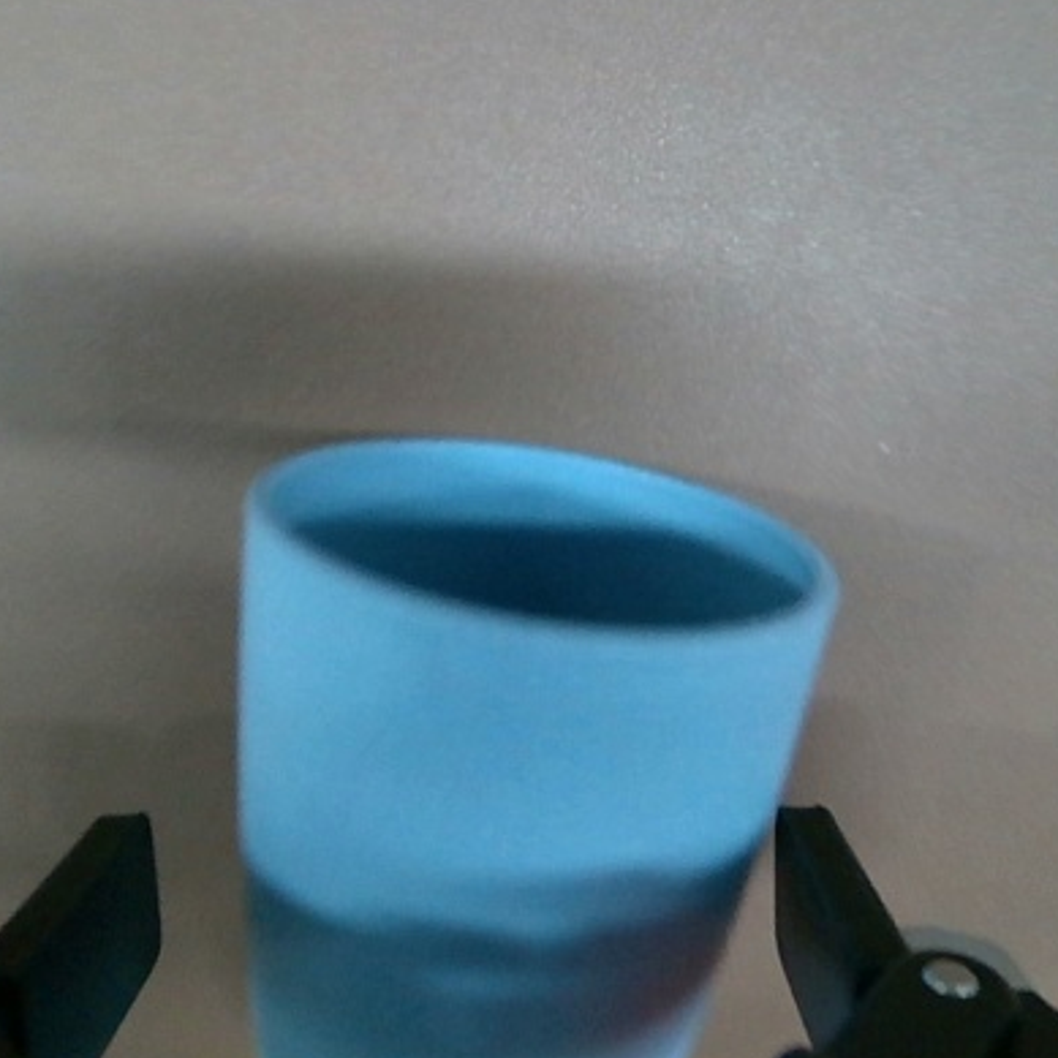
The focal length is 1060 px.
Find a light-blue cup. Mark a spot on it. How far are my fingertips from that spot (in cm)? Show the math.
Where the fingertips would meet: at (467, 830), depth ≈ 16.4 cm
Light-blue cup: at (534, 662), depth ≈ 11.1 cm
Forward = object depth - fingertip depth = 11.1 - 16.4 = -5.3 cm
Right of the fingertips ≈ 1.1 cm
Down from the fingertips ≈ -3.7 cm
Total distance = √(forward² + right² + down²) = √((-5.3)² + 1.1² + (-3.7)²) = 6.6 cm
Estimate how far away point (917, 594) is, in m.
0.172
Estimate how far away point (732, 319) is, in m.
0.165
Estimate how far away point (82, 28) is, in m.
0.158
